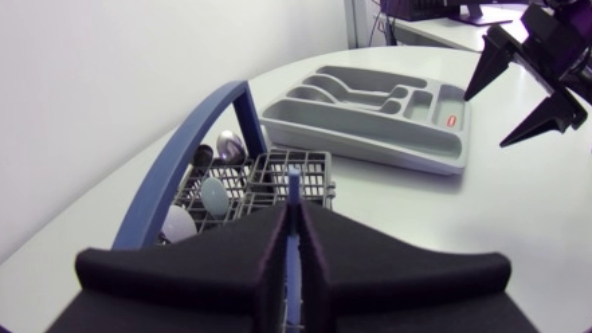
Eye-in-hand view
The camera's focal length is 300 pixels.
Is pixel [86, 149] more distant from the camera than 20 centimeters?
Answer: Yes.
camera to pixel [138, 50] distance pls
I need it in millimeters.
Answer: 550 millimeters from the camera.
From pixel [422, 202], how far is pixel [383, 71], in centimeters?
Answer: I'd say 35.7 centimeters.
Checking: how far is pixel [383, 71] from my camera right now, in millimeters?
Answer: The camera is 631 millimeters from pixel [383, 71].
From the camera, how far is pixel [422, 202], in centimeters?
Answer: About 38.5 centimeters from the camera.
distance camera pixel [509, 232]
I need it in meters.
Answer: Approximately 0.308 meters.
